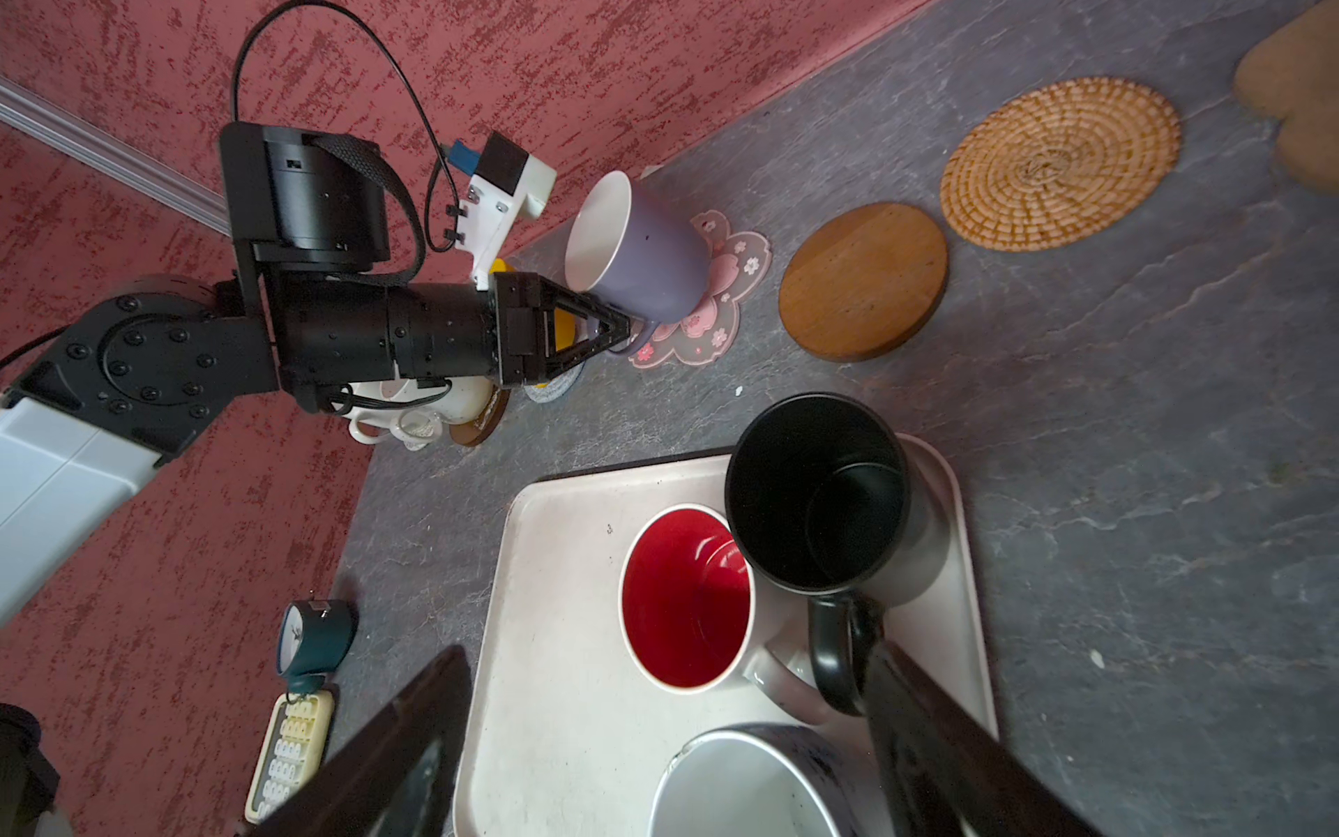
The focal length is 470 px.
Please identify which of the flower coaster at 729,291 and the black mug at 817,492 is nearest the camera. The black mug.
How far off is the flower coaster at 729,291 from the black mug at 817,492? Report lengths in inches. Approximately 7.3 inches.
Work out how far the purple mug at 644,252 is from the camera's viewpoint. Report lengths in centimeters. Approximately 33.1 centimeters.
